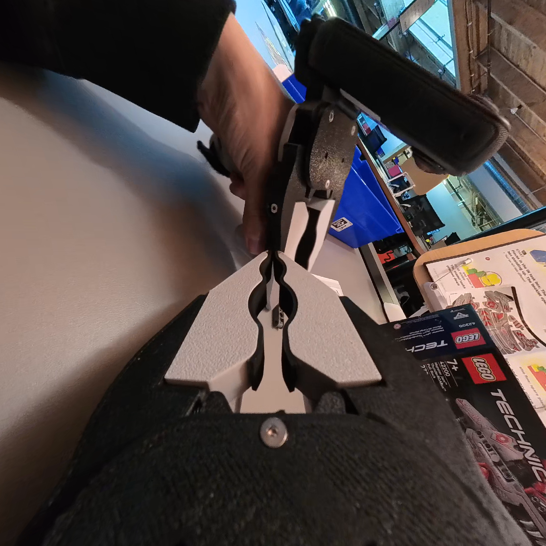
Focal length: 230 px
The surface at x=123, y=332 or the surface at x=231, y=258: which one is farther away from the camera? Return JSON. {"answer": "surface at x=231, y=258"}
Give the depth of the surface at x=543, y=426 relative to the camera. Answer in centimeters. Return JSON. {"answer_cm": 24}
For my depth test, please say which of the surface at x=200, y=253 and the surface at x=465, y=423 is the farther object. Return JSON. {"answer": "surface at x=465, y=423"}
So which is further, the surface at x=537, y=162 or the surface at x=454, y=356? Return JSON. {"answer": "surface at x=537, y=162"}
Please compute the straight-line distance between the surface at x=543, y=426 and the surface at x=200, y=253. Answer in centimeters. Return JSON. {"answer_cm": 38}
